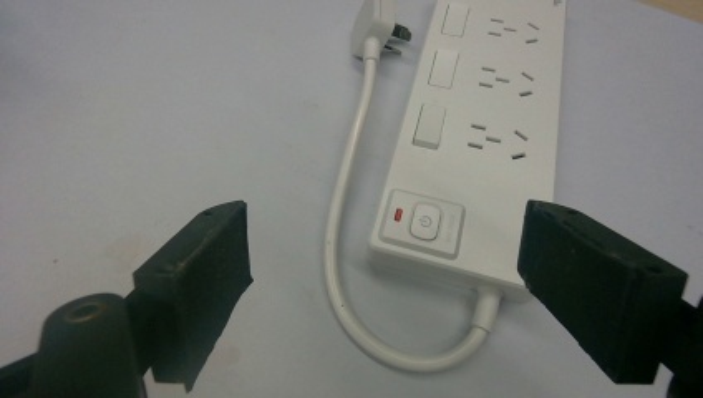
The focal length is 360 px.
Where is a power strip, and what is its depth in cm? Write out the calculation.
Position in the image: (475, 158)
Opposite edges: (405, 118), (555, 154)
Size in the image = sqrt((555 - 405)^2 + (154 - 118)^2) = 154 px
Actual size ≈ 8.2 cm
Depth = focal length * actual size / size in the image = 360 * 8.2 / 154 = 19.2 cm
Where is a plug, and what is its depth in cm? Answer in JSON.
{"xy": [377, 29], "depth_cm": 22.9}
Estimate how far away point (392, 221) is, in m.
0.177
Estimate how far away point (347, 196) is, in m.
0.212
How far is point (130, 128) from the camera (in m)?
0.238
